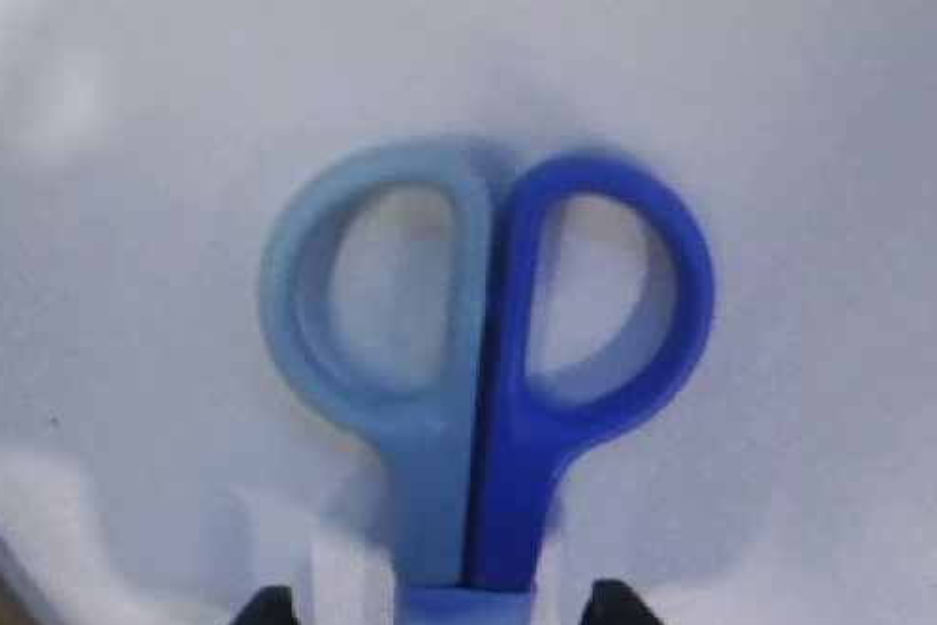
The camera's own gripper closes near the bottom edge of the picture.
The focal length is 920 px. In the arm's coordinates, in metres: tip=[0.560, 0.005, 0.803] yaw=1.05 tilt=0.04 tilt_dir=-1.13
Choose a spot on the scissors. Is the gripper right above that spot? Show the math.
Scissors: pixel (467, 544)
Spot straight below the gripper: (435, 610)
Error right in the picture: about 0.004 m
Error up in the picture: about 0.011 m
Picture right, in the arm's axes = (cos(yaw), sin(yaw)) = (cos(1.05), sin(1.05)) = (0.498, 0.867)
Picture up, in the arm's axes = (-sin(yaw), cos(yaw)) = (-0.867, 0.498)
Move = error right * picture right + error up * picture up = 0.004 * (0.498, 0.867) + 0.011 * (-0.867, 0.498) = (-0.008, 0.009) m
Goal = tip + move = (0.560, 0.005) + (-0.008, 0.009) = (0.552, 0.014) m
Distance to move = sqrt((-0.008)^2 + 0.009^2) = 0.012 m
Lined up (within 0.02 m)? 0.012 < 0.02, so yes
